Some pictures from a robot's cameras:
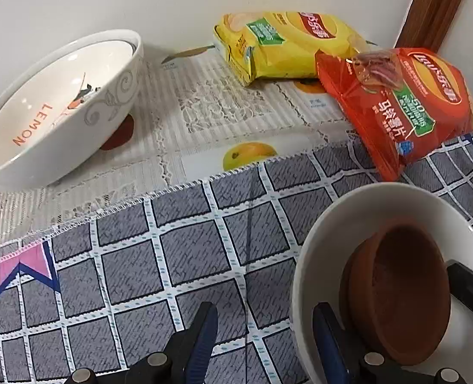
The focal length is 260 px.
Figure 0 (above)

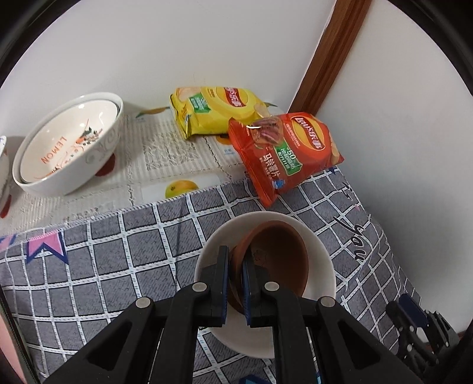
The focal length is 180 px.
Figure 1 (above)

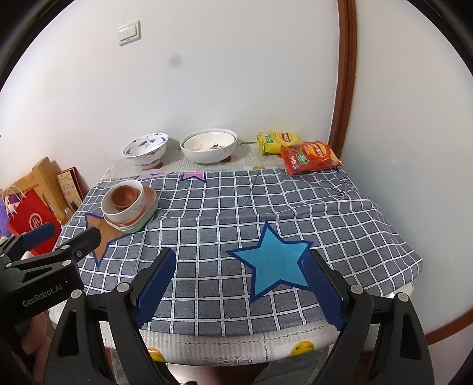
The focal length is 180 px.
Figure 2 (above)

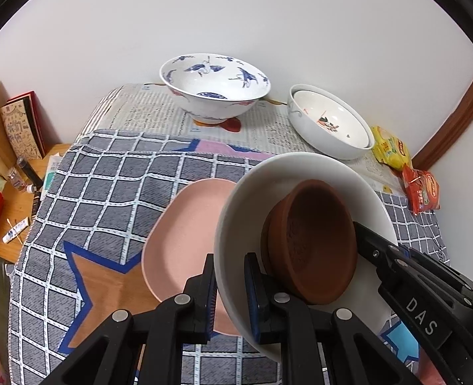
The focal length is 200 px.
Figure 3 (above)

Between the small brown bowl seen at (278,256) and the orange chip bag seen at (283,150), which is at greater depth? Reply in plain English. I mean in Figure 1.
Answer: Probably the orange chip bag.
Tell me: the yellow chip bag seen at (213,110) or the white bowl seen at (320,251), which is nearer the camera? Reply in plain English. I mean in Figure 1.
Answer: That would be the white bowl.
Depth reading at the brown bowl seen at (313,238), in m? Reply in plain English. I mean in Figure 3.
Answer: Looks like 0.127 m.
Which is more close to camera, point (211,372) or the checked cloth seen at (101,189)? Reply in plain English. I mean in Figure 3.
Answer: Point (211,372) is closer.
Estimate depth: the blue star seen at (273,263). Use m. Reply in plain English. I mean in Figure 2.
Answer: Approximately 0.326 m.
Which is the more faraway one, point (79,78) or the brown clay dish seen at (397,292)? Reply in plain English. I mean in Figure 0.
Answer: That would be point (79,78).
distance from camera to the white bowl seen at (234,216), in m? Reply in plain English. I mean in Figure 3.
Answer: 0.102 m from the camera.
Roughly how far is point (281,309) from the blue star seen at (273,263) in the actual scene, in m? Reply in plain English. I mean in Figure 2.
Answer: Just about 0.092 m.
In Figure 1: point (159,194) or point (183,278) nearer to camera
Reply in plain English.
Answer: Point (183,278) is closer.
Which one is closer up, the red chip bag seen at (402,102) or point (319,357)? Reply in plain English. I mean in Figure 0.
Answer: Looks like point (319,357).
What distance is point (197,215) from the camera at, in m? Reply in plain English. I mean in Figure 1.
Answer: Approximately 0.197 m.
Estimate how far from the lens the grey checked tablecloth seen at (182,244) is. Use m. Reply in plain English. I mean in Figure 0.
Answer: Maybe 0.157 m.
